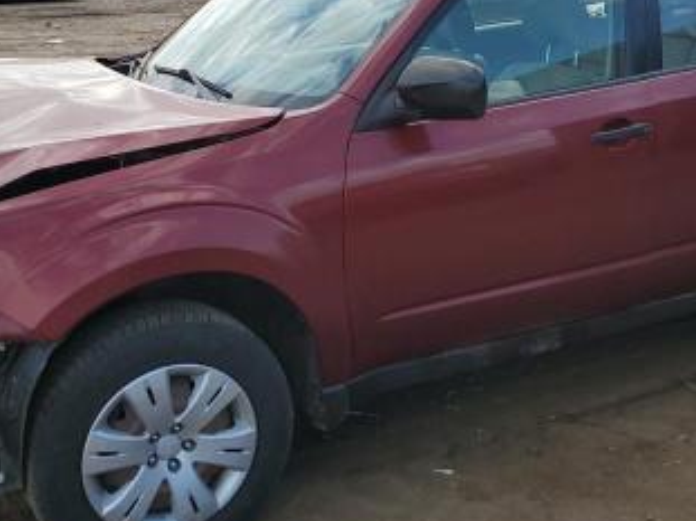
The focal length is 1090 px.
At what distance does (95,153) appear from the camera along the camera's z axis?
2.96 metres

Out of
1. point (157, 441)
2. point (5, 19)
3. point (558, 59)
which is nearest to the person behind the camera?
point (157, 441)

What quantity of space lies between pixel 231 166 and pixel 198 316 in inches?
17.0

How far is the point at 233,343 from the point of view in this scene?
10.2 feet

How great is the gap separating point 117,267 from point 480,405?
1774mm

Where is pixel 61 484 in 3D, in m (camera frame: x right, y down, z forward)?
(-0.76, 0.59, 2.98)

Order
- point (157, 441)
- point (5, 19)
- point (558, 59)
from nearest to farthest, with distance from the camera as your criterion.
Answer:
point (157, 441) < point (558, 59) < point (5, 19)

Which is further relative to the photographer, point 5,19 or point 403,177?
point 5,19

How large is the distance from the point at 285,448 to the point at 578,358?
1746 mm

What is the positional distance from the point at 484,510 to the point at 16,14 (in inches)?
787

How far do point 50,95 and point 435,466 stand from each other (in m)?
1.78

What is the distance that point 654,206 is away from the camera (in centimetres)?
383

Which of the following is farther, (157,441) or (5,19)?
(5,19)

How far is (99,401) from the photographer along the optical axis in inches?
117

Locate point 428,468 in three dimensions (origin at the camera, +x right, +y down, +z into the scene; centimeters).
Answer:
(27, 70, 373)

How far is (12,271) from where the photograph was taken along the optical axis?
2.82m

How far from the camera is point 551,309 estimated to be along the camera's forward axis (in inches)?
147

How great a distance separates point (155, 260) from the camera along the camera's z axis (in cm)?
296

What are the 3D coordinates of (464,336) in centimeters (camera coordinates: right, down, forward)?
(38, 25, 359)

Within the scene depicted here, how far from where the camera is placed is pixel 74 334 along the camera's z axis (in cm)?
299

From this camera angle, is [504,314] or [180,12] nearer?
[504,314]

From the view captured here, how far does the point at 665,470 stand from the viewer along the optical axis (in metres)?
3.68

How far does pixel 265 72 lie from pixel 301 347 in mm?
927
